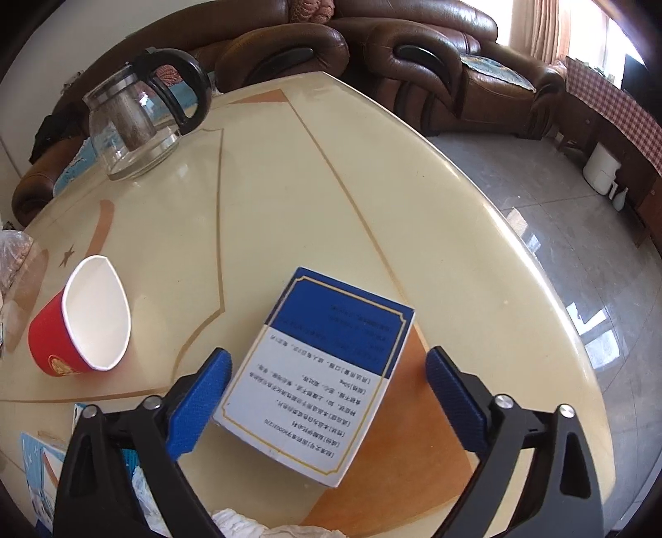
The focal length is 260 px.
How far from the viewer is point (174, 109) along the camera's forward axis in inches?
8.80

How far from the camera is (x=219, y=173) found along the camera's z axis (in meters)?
0.217

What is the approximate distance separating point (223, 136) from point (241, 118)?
5.6 centimetres

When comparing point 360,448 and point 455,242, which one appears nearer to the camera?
point 360,448

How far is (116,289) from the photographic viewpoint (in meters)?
0.134

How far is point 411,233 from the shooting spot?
0.158 metres

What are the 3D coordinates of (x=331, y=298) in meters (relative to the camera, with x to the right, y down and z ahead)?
(0.002, 0.008, 0.113)

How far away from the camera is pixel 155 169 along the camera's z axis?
0.252 metres

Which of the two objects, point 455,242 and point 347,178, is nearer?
point 455,242

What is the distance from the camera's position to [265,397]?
9.3cm

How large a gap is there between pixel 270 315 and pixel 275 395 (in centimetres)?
3.6

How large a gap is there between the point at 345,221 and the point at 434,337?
93 millimetres

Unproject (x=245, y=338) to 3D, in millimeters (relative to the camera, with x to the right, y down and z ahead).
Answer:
(-44, 32, 129)

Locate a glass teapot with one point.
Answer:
[133,120]

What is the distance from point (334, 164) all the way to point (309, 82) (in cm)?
31.5

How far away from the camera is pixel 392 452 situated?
9.4cm

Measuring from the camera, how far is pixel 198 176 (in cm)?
22.2

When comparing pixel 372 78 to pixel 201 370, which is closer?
pixel 201 370
